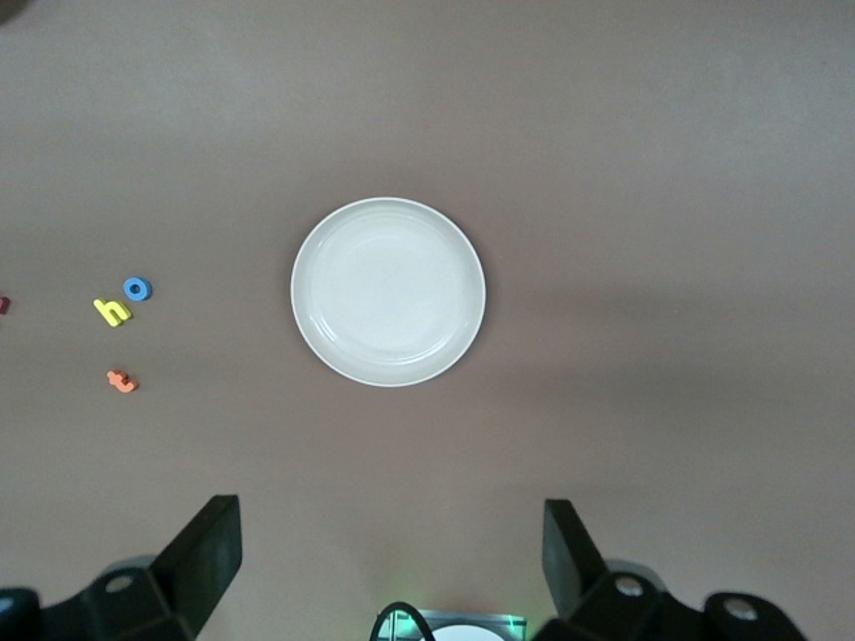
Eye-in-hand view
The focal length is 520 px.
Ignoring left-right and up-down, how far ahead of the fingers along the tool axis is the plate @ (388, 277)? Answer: around 39.0 centimetres
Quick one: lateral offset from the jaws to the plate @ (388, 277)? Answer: 3.0 centimetres left
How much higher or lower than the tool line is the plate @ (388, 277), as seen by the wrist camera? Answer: 6.3 centimetres up
